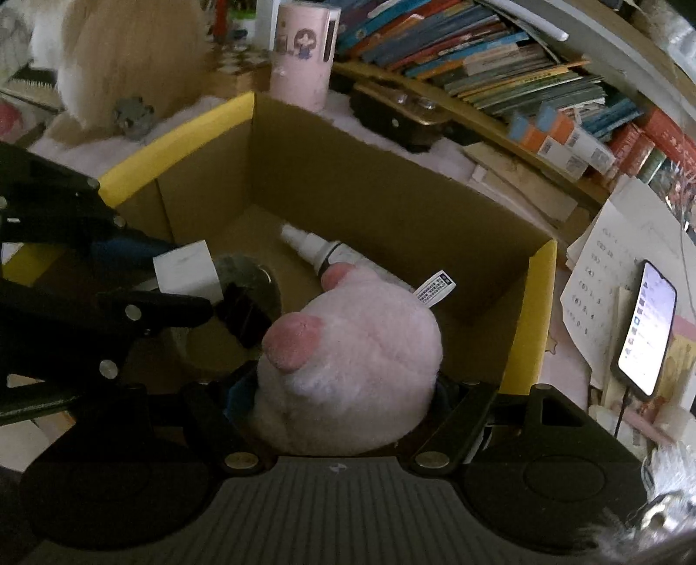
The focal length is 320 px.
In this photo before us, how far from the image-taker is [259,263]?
0.672ft

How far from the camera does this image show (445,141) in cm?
43.3

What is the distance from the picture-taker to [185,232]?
230mm

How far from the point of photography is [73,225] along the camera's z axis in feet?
0.34

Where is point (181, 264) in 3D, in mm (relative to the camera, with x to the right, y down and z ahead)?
(-69, -11, 135)

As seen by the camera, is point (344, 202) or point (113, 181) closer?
point (113, 181)

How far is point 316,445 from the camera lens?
9.9 centimetres

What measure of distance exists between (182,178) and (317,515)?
212mm

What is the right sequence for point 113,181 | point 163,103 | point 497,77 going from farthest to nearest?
point 497,77 → point 163,103 → point 113,181

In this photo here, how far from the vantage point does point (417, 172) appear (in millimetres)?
186

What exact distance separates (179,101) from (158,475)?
49.0cm

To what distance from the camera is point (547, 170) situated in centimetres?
41.0

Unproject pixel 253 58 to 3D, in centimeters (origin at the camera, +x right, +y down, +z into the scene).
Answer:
(-13.4, -37.7, 42.4)

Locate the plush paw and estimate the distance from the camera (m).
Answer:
(348,370), 0.093 m

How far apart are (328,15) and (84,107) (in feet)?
1.12

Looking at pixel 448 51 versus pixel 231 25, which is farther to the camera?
pixel 231 25

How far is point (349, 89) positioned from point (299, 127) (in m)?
0.35

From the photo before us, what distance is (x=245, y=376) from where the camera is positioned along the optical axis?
0.346 feet
